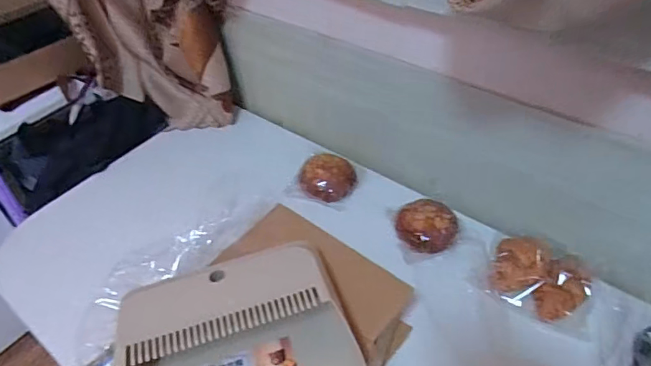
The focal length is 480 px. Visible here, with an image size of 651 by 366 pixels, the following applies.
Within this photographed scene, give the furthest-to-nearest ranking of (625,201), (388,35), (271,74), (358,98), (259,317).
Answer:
(271,74) → (358,98) → (388,35) → (625,201) → (259,317)

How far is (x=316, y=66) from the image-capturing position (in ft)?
3.038

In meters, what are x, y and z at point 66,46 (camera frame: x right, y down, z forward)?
(-0.579, -0.306, 1.066)

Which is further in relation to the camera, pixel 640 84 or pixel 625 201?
pixel 625 201

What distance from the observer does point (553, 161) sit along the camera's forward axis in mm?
712

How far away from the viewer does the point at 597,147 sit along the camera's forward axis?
65.1 centimetres

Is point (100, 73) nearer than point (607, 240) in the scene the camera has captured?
No

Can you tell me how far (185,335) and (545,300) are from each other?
1.660ft

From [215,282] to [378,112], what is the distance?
0.476 m

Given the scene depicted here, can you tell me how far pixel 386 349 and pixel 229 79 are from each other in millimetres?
643

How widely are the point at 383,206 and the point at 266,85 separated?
0.407m

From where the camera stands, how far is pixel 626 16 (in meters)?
0.480

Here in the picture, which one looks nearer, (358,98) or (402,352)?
(402,352)

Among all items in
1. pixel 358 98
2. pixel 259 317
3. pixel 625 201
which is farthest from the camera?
pixel 358 98

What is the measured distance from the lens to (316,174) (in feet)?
2.866

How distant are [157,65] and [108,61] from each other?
0.103 metres

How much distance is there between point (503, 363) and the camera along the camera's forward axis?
0.649m

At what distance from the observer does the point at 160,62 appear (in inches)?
43.24

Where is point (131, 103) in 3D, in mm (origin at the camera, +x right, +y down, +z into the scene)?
(-452, -185, 1107)

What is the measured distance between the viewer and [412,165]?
0.909 m

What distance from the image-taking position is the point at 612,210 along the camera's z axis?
66.7cm

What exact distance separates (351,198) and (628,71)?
1.509 ft

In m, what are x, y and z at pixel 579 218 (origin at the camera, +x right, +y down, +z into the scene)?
(0.383, 0.054, 0.717)
